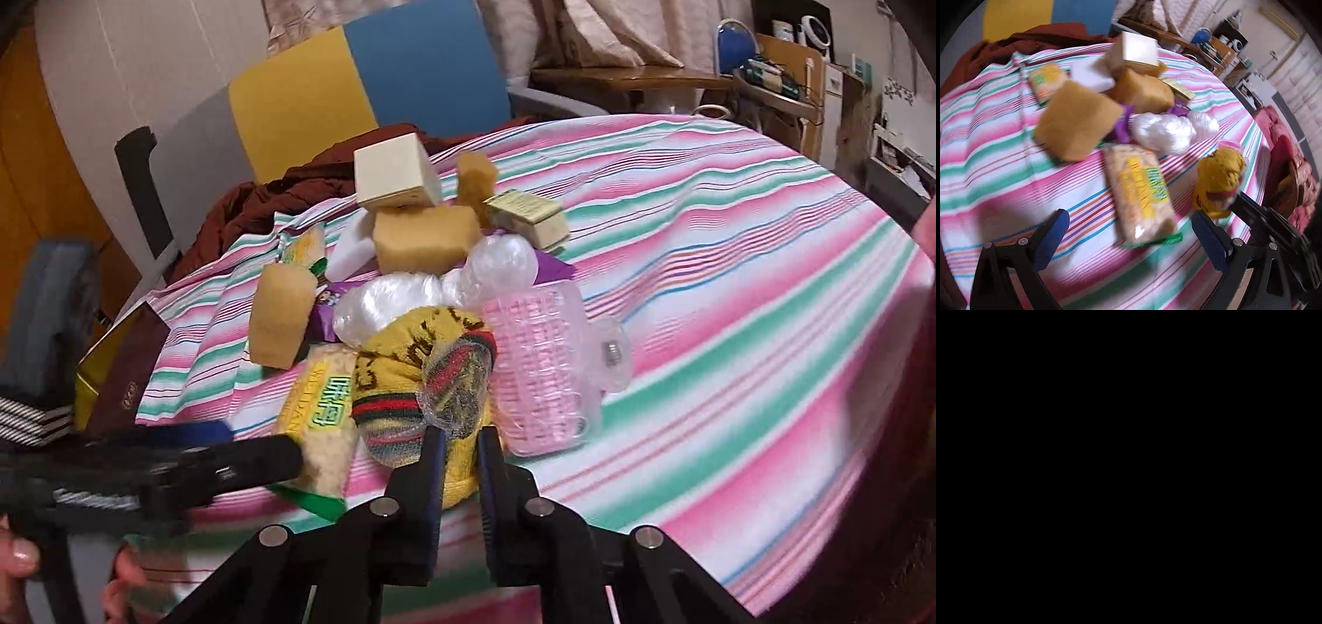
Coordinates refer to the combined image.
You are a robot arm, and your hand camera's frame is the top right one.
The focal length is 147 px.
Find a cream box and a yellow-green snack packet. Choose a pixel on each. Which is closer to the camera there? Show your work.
Cream box: at (1138, 50), depth ≈ 14.8 cm
Yellow-green snack packet: at (1138, 191), depth ≈ 12.7 cm
Compare the depths: 12.7 < 14.8
Answer: yellow-green snack packet
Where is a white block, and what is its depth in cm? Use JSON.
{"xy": [1093, 74], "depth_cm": 18.1}
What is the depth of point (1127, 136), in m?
0.15
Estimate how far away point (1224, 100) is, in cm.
38.6
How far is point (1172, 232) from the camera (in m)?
0.12
